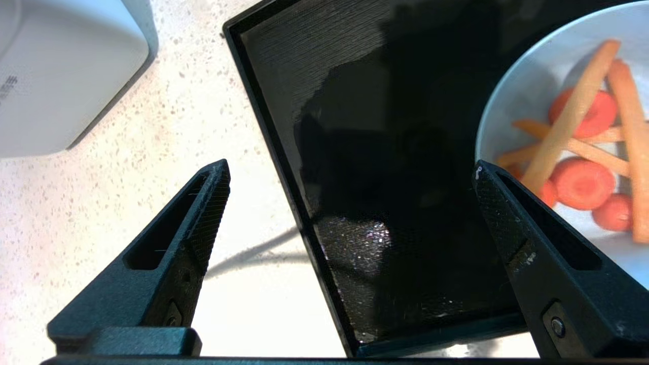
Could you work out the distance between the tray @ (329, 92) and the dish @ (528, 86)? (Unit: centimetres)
11.4
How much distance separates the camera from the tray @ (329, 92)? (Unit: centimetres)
21.9
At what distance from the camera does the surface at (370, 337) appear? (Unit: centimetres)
23.0
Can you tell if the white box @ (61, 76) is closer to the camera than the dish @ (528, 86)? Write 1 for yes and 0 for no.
0
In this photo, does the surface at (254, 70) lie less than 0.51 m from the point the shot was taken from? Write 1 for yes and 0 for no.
1
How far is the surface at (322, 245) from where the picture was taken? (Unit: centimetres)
23.2
